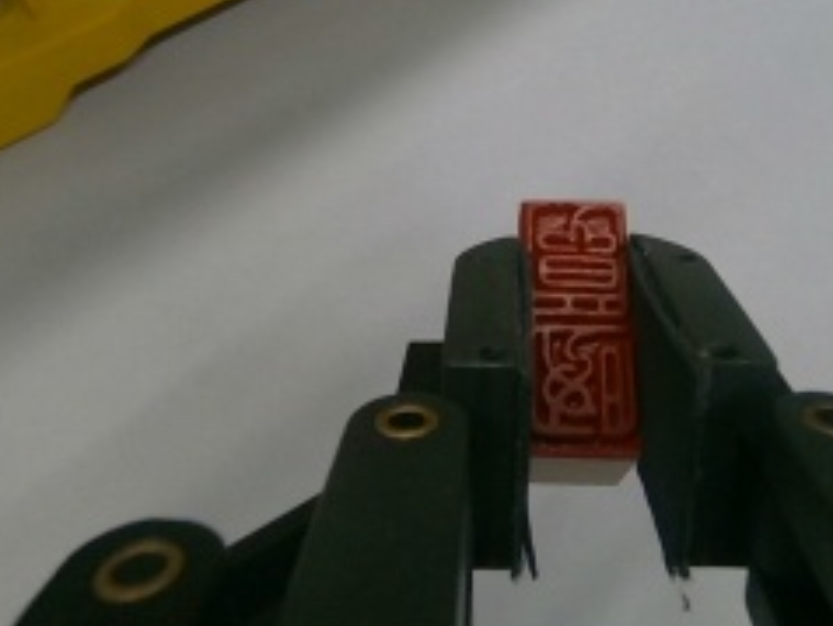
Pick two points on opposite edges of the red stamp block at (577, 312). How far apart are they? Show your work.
Physical span ≈ 3.4 cm
Opposite edges: (571, 205), (588, 481)
Apparent span = √((588 - 571)² + (481 - 205)²) = 277 px
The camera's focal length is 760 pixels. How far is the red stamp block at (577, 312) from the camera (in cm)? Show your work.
Depth = focal length · physical span / apparent span = 760 · 3.4 / 277 = 9.3 cm
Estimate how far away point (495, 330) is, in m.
0.081
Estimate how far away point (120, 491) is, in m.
0.153
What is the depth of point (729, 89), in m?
0.225
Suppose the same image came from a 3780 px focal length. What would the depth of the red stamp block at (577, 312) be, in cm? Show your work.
Depth = focal length · physical span / apparent span = 3780 · 3.4 / 277 = 46.4 cm
